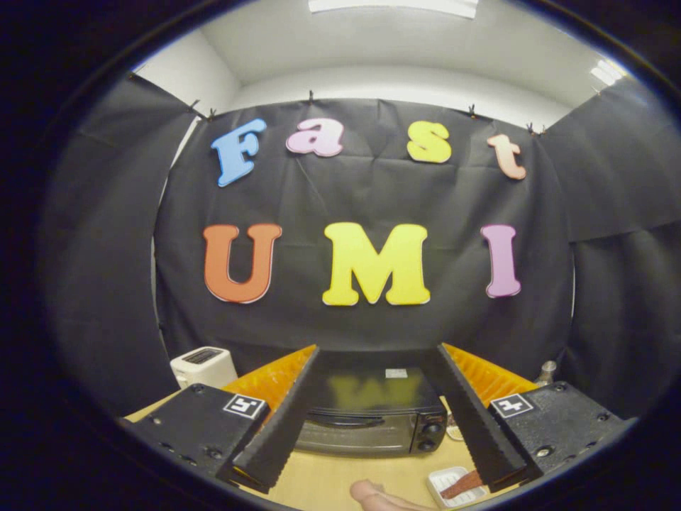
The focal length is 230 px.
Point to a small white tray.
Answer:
[443, 479]

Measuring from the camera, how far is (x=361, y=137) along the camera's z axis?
0.820m

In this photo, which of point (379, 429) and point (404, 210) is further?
point (404, 210)

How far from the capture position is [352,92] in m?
0.876

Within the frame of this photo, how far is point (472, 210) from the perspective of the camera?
717 millimetres

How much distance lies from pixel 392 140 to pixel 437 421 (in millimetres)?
1025

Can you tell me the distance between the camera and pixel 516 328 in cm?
61.4

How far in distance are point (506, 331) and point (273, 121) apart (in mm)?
1413

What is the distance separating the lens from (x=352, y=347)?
26.53 inches

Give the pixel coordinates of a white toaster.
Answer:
(203, 365)

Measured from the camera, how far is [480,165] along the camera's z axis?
2.417 ft

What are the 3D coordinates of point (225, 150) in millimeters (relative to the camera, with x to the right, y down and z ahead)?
(-557, -540, 840)

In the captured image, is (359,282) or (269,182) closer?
(359,282)

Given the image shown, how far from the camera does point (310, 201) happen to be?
78.8 cm

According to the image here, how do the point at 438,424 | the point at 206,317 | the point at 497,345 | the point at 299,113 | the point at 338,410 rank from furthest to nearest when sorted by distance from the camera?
the point at 299,113 > the point at 206,317 > the point at 497,345 > the point at 338,410 > the point at 438,424

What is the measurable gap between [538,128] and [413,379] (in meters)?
1.570

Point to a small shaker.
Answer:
(546, 372)

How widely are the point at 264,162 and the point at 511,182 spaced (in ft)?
3.377

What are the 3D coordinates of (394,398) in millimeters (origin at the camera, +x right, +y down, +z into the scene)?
(91, 322, 354)

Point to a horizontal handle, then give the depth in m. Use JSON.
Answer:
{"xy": [346, 420], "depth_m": 0.286}

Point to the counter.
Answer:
[338,482]

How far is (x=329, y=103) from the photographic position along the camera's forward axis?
0.860 meters
